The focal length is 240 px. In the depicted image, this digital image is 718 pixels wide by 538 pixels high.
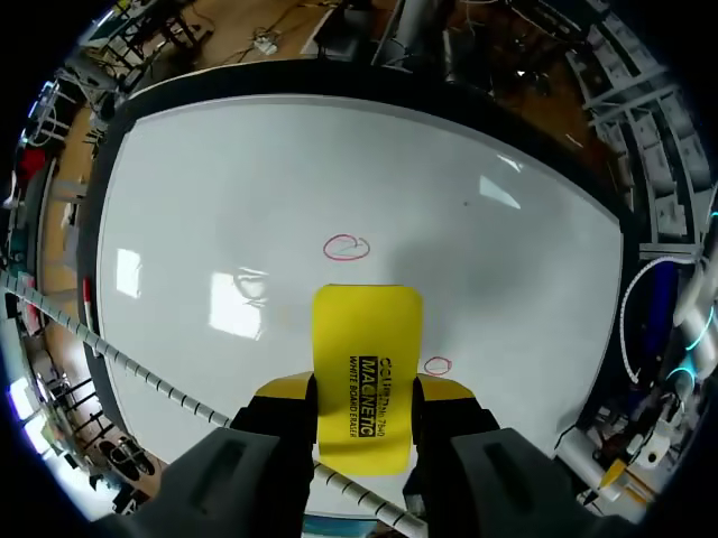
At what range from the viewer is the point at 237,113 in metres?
0.188

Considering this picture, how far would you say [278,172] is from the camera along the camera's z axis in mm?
198

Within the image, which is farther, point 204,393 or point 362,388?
point 204,393

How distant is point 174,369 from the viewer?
200mm

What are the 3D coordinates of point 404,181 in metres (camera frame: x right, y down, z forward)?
(0.037, -0.087, 0.206)

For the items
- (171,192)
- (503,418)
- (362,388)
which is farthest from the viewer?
(503,418)

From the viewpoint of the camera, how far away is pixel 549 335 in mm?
232

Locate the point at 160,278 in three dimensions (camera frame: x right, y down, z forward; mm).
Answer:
(-230, 5, 193)

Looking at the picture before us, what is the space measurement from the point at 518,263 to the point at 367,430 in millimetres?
228

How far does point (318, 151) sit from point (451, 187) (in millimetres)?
133

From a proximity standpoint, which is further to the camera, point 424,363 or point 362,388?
point 424,363

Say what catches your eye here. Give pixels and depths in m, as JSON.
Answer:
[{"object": "yellow eraser", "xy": [367, 359], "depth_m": 0.092}]

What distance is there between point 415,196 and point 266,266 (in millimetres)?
151

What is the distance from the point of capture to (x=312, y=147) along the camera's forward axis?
0.650 ft

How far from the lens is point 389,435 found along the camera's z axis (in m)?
0.091

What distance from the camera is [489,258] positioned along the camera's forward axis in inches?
8.57

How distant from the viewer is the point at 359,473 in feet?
0.296

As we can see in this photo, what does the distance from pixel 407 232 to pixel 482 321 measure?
0.121m
